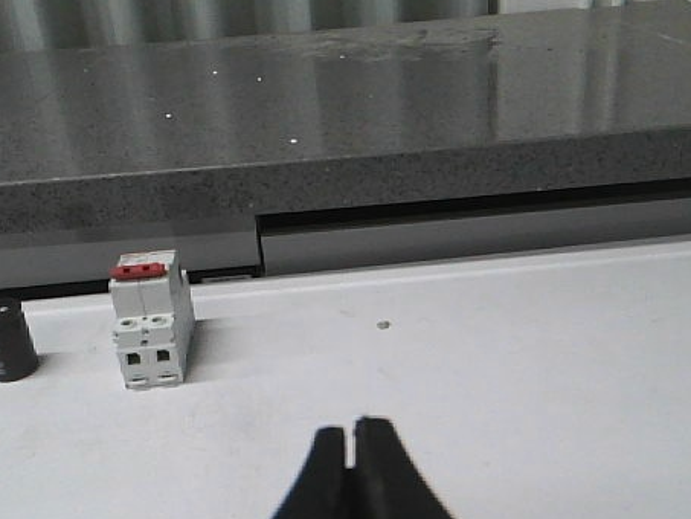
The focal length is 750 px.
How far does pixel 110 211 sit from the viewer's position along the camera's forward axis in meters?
0.536

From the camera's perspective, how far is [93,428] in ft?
1.402

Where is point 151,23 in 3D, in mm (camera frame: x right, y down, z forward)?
(-268, -325, 1052)

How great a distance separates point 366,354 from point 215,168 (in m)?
0.170

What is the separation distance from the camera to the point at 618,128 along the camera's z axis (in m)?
0.543

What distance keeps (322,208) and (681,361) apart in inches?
10.07

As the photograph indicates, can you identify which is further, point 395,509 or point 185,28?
point 185,28

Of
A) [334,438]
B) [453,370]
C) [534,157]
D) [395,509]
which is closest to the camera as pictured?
[395,509]

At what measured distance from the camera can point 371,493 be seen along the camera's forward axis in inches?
3.53

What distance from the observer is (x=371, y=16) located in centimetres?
105.7

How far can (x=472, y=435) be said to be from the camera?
0.400m

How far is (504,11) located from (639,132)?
1.999 ft

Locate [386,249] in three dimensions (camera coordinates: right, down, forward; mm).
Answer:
(32, -8, 588)

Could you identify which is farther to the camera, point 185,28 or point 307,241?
point 185,28

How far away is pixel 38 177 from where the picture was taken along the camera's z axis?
531 millimetres

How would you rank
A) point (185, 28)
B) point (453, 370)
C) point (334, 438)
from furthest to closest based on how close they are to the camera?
point (185, 28), point (453, 370), point (334, 438)

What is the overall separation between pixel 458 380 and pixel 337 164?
7.01 inches

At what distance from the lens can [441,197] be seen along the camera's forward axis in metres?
0.545

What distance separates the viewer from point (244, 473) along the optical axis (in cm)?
38.5

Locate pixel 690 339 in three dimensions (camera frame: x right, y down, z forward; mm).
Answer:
(214, 50, 469)

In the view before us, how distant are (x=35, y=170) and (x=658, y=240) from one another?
0.475m

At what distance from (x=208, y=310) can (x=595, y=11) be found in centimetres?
75.5

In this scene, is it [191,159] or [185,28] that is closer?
[191,159]
